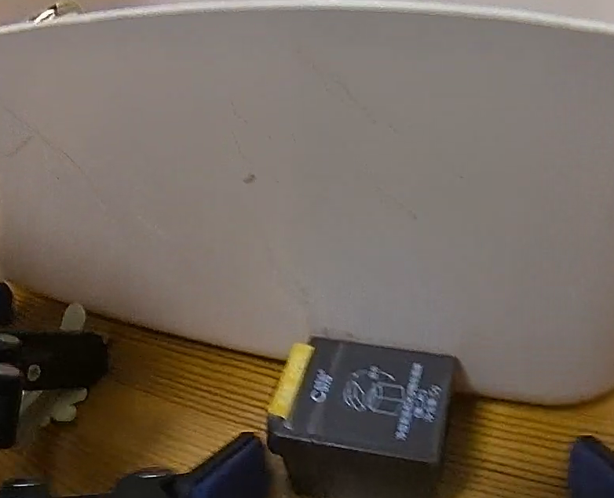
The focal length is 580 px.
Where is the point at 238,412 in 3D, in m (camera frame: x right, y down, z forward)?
(-0.022, 0.049, 0.173)

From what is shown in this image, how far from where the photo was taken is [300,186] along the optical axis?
0.389 feet

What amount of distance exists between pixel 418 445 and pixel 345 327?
0.04m

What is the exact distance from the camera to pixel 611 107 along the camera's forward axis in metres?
0.09

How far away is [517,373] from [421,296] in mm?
37

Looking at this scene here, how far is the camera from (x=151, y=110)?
0.381 feet

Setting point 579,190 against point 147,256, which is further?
point 147,256

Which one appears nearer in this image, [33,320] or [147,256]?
[147,256]

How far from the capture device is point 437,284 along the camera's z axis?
0.13 m

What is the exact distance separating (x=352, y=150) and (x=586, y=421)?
11.0 cm

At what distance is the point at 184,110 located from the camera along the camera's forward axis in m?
0.11

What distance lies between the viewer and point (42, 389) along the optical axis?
0.16 m

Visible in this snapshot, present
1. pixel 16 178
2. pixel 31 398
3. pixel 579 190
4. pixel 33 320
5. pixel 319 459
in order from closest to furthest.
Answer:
pixel 579 190 → pixel 319 459 → pixel 16 178 → pixel 31 398 → pixel 33 320

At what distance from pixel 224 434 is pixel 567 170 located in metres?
0.12

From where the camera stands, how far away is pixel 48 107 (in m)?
0.13

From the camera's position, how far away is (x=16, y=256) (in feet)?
0.62

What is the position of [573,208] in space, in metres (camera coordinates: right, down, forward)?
(0.049, -0.008, 0.102)
